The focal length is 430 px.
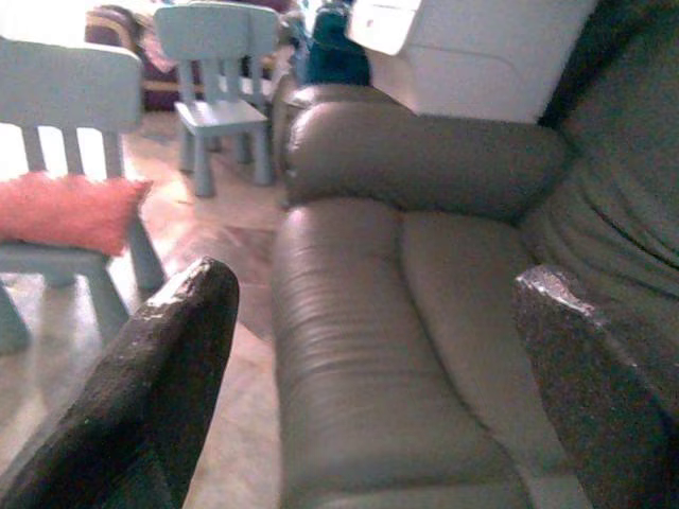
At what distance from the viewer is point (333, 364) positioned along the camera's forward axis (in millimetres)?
570

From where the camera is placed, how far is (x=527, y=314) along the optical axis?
0.093 metres

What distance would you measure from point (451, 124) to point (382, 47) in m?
0.223

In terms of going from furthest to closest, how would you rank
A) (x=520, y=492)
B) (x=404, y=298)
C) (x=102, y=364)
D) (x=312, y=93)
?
(x=312, y=93), (x=404, y=298), (x=520, y=492), (x=102, y=364)

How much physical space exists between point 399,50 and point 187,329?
890 mm

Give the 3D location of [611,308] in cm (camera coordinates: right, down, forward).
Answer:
(4.7, 1.0, 7.5)

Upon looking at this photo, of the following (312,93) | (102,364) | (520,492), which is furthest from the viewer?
(312,93)

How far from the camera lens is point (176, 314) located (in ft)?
0.235

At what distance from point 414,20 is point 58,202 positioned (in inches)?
32.92

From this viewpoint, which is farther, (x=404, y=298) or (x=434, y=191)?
(x=434, y=191)

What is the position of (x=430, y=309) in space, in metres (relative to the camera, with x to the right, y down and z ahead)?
(0.145, 0.098, 0.702)

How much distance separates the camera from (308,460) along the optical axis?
0.480 meters

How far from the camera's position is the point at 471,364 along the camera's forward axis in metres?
0.611

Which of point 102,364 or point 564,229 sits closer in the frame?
point 102,364

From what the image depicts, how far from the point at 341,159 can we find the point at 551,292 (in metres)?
0.811

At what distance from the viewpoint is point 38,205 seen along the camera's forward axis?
0.932m

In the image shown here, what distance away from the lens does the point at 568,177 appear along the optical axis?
0.864 metres

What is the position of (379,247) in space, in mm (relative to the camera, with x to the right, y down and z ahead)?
(72, -2, 806)

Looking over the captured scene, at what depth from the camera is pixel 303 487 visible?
0.466 metres

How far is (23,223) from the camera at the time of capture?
0.912 metres

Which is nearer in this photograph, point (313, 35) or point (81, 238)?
point (81, 238)

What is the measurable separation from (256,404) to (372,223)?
52.4cm
